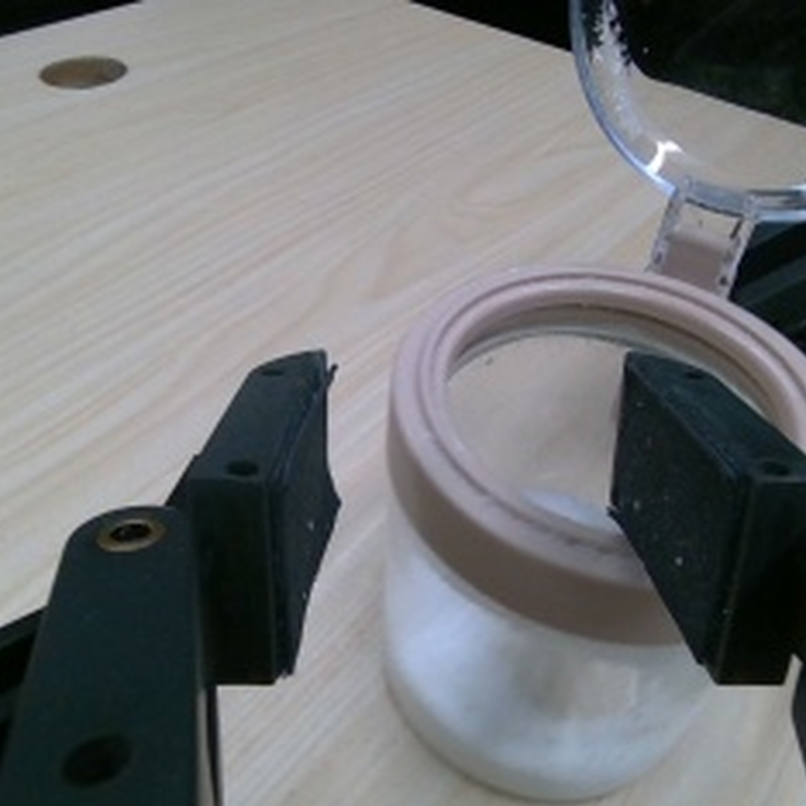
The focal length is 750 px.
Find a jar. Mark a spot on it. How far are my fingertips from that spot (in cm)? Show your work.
Where the fingertips would meet: pixel (490, 426), depth ≈ 11.2 cm
Jar: pixel (549, 680), depth ≈ 13.4 cm
Forward = object depth - fingertip depth = 13.4 - 11.2 = 2.2 cm
Right of the fingertips ≈ 1.3 cm
Down from the fingertips ≈ 4.6 cm
Straight-line distance = sqrt(forward^2 + right^2 + down^2) = sqrt(2.2^2 + 1.3^2 + 4.6^2) = 5.3 cm
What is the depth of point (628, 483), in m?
0.10
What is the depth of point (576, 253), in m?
0.33
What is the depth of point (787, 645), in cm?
8.0
